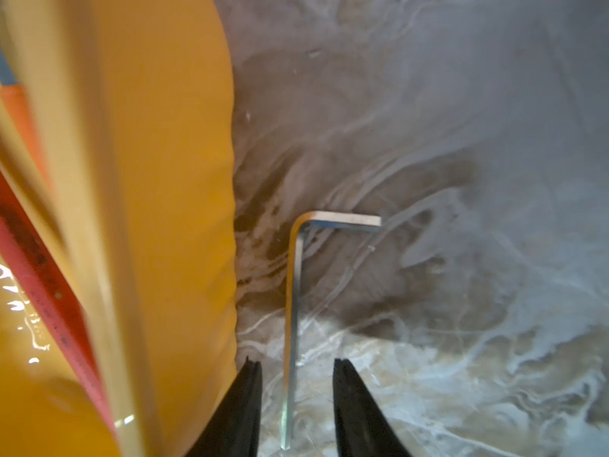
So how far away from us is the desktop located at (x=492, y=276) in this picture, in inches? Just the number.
3.6
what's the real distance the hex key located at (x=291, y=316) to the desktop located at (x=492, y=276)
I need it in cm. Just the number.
7.7
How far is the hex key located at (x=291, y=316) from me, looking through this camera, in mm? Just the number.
113
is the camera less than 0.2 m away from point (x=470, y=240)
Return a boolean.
True
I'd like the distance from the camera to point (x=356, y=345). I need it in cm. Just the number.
11.2
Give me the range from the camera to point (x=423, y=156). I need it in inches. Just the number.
3.2
